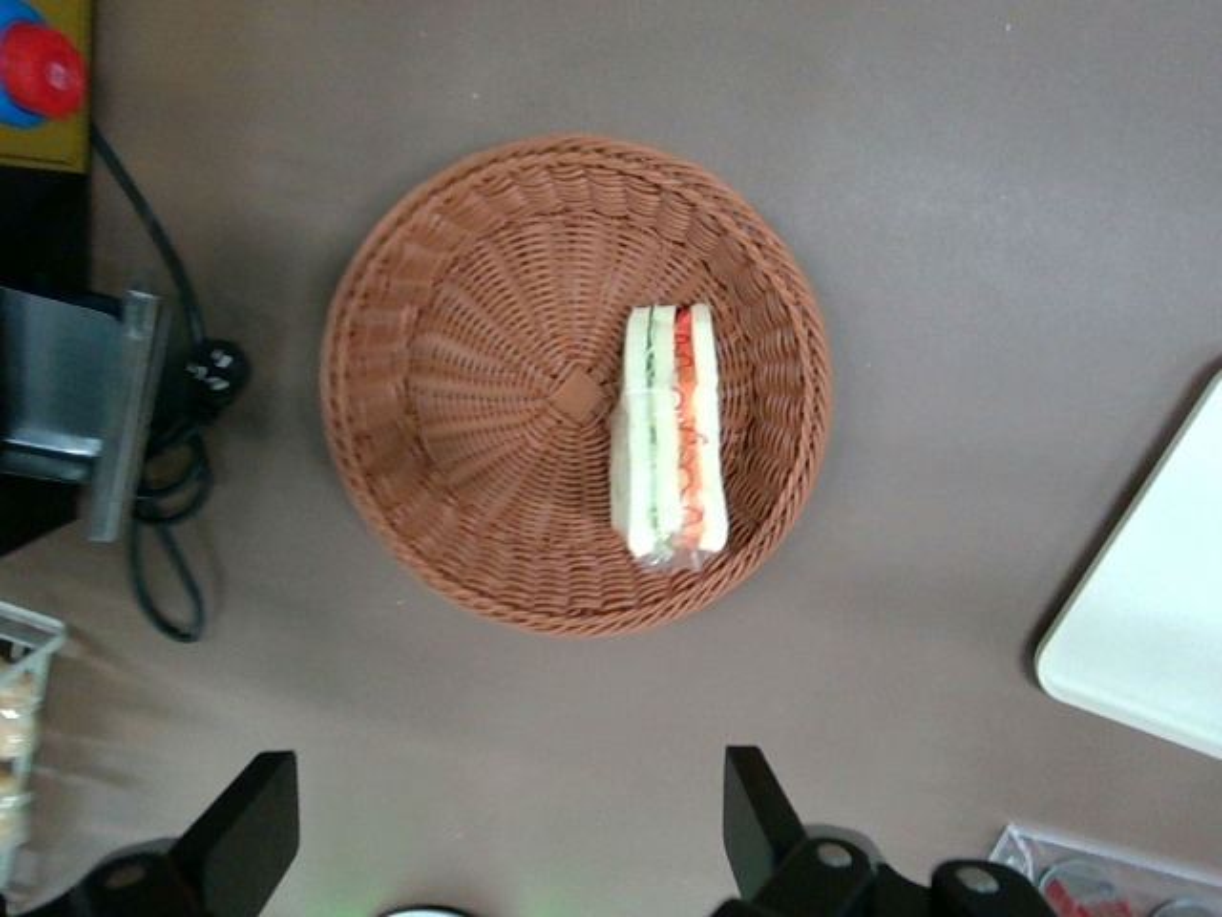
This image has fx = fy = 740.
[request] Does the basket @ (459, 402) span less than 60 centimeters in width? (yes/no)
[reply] yes
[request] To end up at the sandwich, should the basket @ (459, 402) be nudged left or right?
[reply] right
